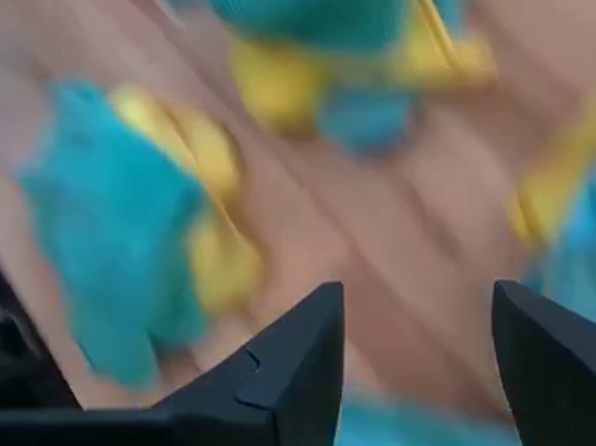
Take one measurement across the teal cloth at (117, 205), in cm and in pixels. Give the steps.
Physical span ≈ 19.2 cm
Edge pixels: (71, 81), (170, 348)
Apparent span = sqrt((170 - 71)^2 + (348 - 81)^2) = 285 px
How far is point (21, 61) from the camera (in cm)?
40.6
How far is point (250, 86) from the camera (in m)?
0.295
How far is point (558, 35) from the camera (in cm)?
27.8
